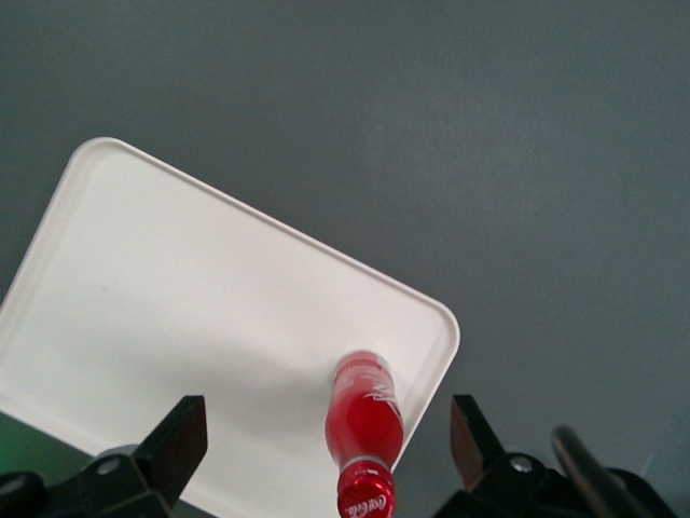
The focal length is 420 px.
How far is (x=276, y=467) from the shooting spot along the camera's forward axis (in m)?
0.37

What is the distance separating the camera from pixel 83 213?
14.19 inches

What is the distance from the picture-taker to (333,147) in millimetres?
363

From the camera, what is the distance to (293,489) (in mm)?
370

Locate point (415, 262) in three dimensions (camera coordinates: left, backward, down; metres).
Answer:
(-0.058, -0.367, 0.003)

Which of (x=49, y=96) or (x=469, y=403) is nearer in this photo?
(x=469, y=403)

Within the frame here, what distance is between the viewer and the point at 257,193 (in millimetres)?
364

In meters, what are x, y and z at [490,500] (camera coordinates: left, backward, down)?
(-0.027, -0.080, 0.047)

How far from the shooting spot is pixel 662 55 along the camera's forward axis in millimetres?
363

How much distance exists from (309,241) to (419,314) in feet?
0.38

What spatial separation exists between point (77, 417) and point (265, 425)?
16.8cm

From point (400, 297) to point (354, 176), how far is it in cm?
11.4

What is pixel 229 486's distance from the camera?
1.212 feet

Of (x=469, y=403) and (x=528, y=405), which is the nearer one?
(x=469, y=403)

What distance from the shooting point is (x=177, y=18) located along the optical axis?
35.9 cm

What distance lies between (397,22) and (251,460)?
40.8 cm

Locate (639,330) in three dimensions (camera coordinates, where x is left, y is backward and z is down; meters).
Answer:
(-0.261, -0.371, 0.064)

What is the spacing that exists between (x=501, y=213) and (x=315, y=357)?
208 mm

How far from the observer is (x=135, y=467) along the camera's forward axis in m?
0.10

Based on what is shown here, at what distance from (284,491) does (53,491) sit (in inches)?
12.38
